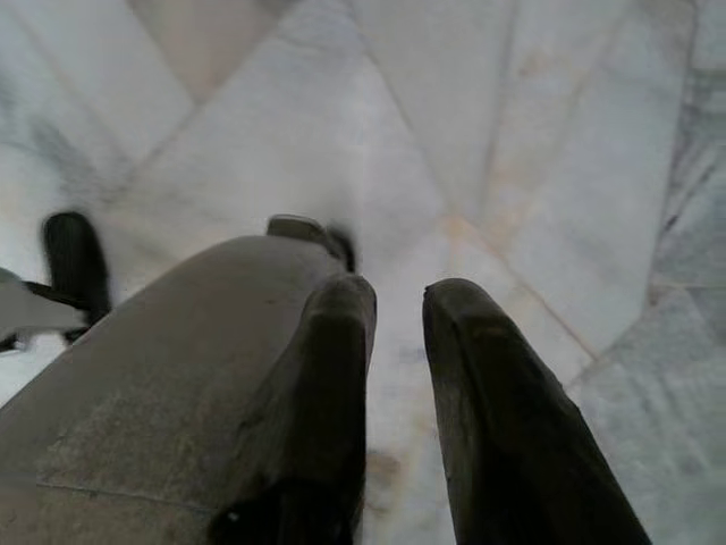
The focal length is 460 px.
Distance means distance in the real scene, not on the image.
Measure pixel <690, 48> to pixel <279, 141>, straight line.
Looks like 573mm.
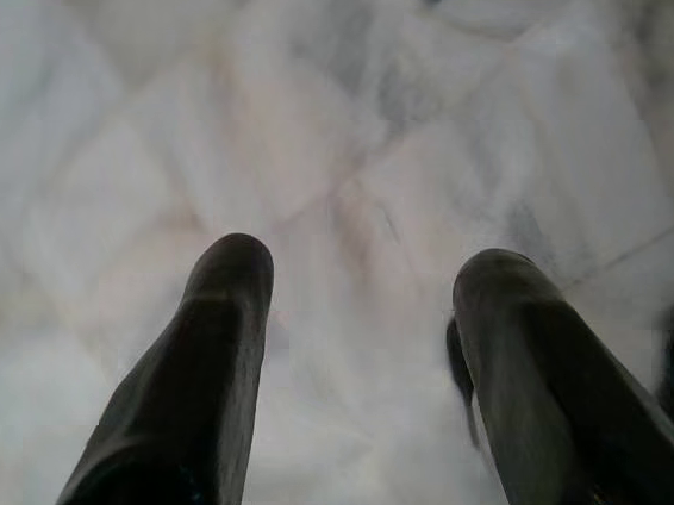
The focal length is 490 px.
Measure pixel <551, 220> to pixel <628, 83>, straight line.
Looks like 195mm.
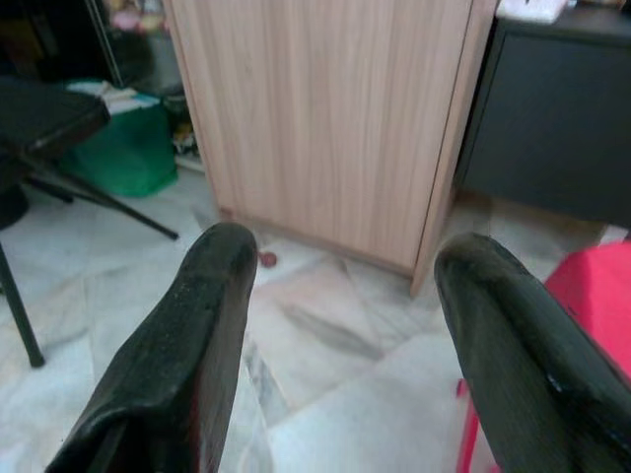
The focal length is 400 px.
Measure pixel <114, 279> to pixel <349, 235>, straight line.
Looks like 609mm.
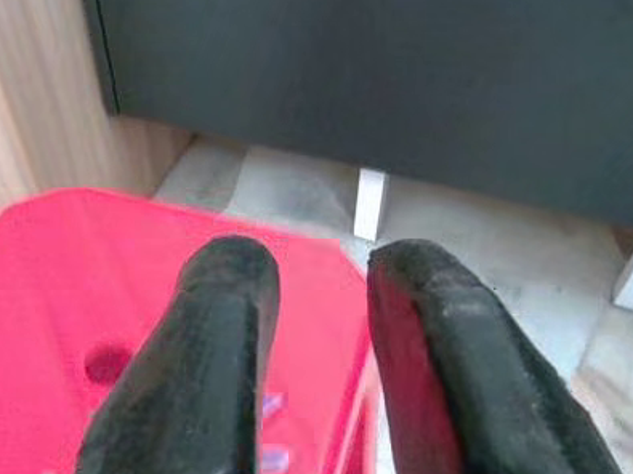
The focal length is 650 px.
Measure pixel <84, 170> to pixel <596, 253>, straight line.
Looks like 805mm.
